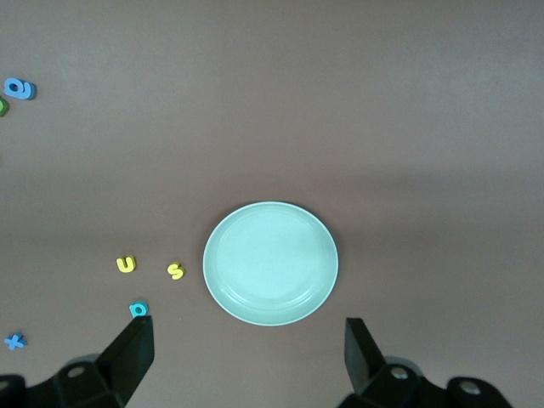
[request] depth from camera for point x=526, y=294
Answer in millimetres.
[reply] 517 millimetres.
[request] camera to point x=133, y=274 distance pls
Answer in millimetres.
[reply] Around 507 millimetres.
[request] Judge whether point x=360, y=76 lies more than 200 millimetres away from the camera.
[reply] Yes
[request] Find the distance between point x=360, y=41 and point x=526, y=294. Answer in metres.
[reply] Roughly 0.466 metres.
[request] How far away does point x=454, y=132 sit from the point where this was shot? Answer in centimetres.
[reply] 45.1 centimetres.
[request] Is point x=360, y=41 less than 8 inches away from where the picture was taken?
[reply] No
